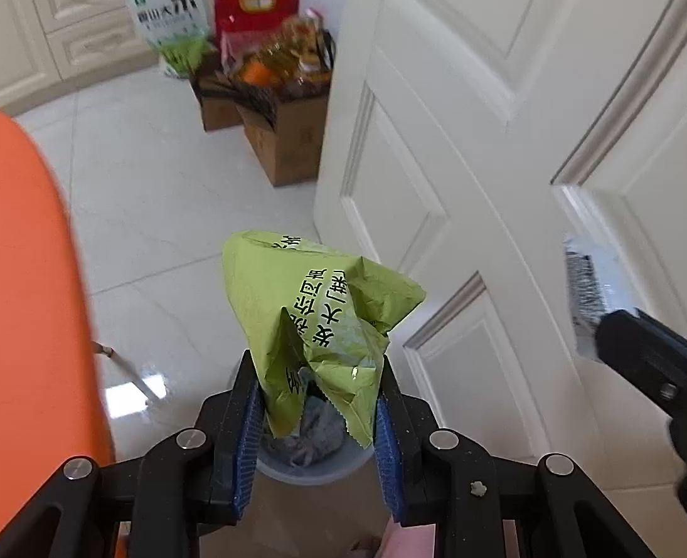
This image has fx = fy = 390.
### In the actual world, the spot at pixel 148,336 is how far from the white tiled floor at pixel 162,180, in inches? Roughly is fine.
The estimated distance from the white tiled floor at pixel 162,180 to the spot at pixel 148,336 is 19 inches.

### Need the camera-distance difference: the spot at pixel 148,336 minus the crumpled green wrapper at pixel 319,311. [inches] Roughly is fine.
From the viewpoint, the spot at pixel 148,336 is farther than the crumpled green wrapper at pixel 319,311 by approximately 29 inches.

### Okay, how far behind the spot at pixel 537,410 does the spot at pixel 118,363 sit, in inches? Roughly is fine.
The front-to-back separation from the spot at pixel 537,410 back to the spot at pixel 118,363 is 16 inches.

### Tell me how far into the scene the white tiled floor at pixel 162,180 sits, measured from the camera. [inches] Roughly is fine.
The camera is separated from the white tiled floor at pixel 162,180 by 41 inches.

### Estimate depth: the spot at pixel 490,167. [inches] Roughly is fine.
Seen from the camera, the spot at pixel 490,167 lies at a depth of 14 inches.

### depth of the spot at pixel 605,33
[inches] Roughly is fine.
The camera depth at the spot at pixel 605,33 is 7 inches.

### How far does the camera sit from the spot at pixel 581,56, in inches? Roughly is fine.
The spot at pixel 581,56 has a depth from the camera of 8 inches.

